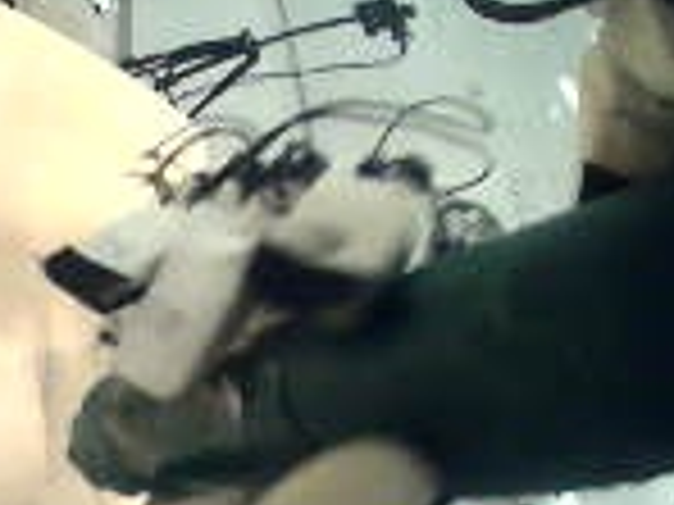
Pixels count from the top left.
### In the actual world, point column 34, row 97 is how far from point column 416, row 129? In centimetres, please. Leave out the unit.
101.9

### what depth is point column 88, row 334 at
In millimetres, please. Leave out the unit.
337

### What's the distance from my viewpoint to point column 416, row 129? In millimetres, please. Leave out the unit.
1129

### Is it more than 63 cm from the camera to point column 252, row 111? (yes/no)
yes

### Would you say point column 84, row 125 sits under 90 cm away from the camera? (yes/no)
yes

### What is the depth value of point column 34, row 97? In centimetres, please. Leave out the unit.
32.1

